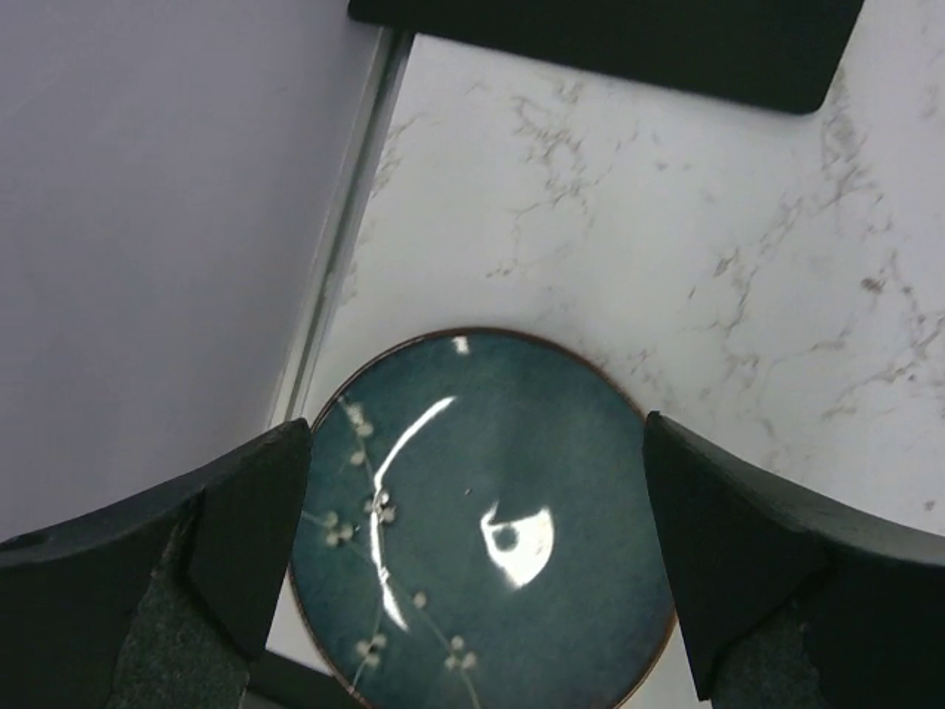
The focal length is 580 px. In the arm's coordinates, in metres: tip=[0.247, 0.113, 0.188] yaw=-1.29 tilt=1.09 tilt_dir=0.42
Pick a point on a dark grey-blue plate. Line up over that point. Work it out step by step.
Dark grey-blue plate: pixel (477, 564)
Going straight down, the gripper lands at: (558, 448)
Gap right in the picture ≈ -0.046 m
Gap up in the picture ≈ -0.062 m
Picture right, in the arm's axes = (cos(yaw), sin(yaw)) = (cos(-1.29), sin(-1.29)) = (0.277, -0.961)
Picture up, in the arm's axes = (-sin(yaw), cos(yaw)) = (0.961, 0.277)
Move = gap right · picture right + gap up · picture up = -0.046 · (0.277, -0.961) + (-0.062) · (0.961, 0.277) = (-0.072, 0.027) m
New position = tip + move = (0.247, 0.113) + (-0.072, 0.027) = (0.175, 0.140) m
Distance to move = √((-0.072)² + 0.027²) = 0.077 m
Lined up before the move (within 0.02 m)? 0.077 ≥ 0.02, so no
